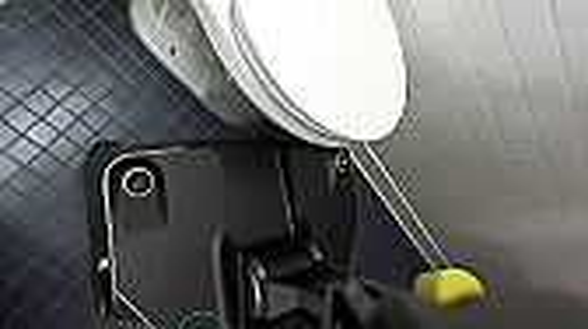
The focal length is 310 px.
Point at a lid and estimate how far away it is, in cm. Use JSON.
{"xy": [320, 43], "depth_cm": 58.3}
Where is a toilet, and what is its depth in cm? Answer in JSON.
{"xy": [288, 64], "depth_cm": 54.5}
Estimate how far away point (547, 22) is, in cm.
58.3
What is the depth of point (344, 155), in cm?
90.3
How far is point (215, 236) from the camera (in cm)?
66.5
